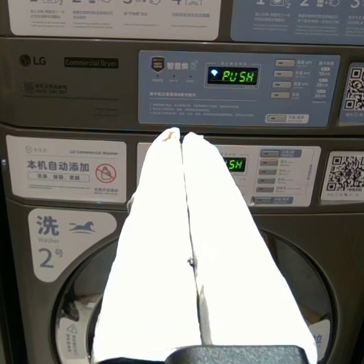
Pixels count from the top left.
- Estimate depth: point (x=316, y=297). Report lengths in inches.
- 30.6 in.
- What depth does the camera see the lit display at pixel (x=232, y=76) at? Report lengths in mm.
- 580 mm.
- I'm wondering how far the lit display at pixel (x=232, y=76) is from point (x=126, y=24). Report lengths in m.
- 0.164 m.
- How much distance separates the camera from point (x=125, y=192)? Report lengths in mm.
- 645 mm.
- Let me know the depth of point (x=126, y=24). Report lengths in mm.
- 540 mm.
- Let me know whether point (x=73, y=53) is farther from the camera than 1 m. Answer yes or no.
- No.
